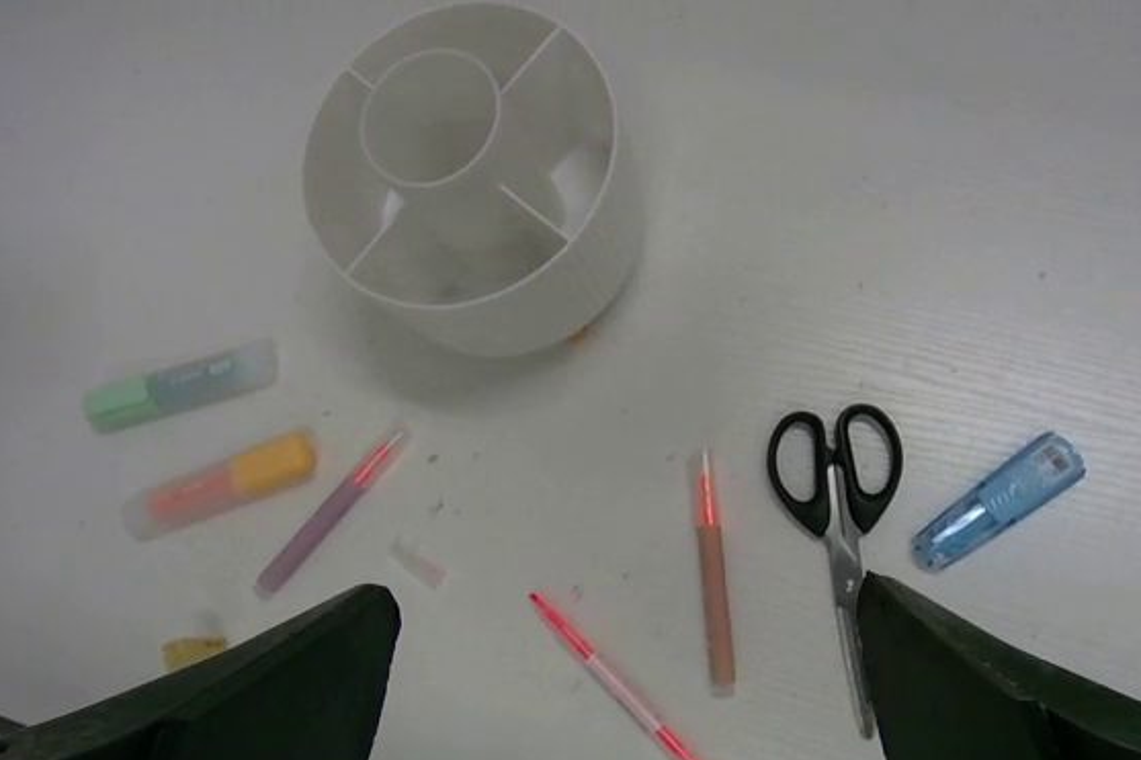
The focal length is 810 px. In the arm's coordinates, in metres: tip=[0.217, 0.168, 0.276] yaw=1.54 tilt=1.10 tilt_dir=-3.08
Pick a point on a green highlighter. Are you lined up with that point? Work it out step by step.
Green highlighter: at (123, 404)
Where the gripper would land if lowered vertically: (738, 642)
Error right in the picture: about -0.340 m
Error up in the picture: about 0.138 m
Picture right, in the arm's axes = (cos(yaw), sin(yaw)) = (cos(1.54), sin(1.54)) = (0.031, 1.000)
Picture up, in the arm's axes = (-sin(yaw), cos(yaw)) = (-1.000, 0.031)
Move = error right * picture right + error up * picture up = -0.340 * (0.031, 1.000) + 0.138 * (-1.000, 0.031) = (-0.149, -0.336) m
New position = tip + move = (0.217, 0.168) + (-0.149, -0.336) = (0.068, -0.168) m
Length of the move = sqrt((-0.149)^2 + (-0.336)^2) = 0.368 m
Lined up (within 0.02 m)? 0.368 >= 0.02, so no
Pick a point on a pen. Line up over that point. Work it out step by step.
Pen: at (638, 707)
Where the gripper would land if lowered vertically: (738, 642)
Error right in the picture: about -0.049 m
Error up in the picture: about -0.031 m
Picture right, in the arm's axes = (cos(yaw), sin(yaw)) = (cos(1.54), sin(1.54)) = (0.031, 1.000)
Picture up, in the arm's axes = (-sin(yaw), cos(yaw)) = (-1.000, 0.031)
Move = error right * picture right + error up * picture up = -0.049 * (0.031, 1.000) + (-0.031) * (-1.000, 0.031) = (0.029, -0.050) m
New position = tip + move = (0.217, 0.168) + (0.029, -0.050) = (0.246, 0.118) m
Length of the move = sqrt(0.029^2 + (-0.050)^2) = 0.058 m
Lined up before the move (within 0.02 m)? 0.058 >= 0.02, so no
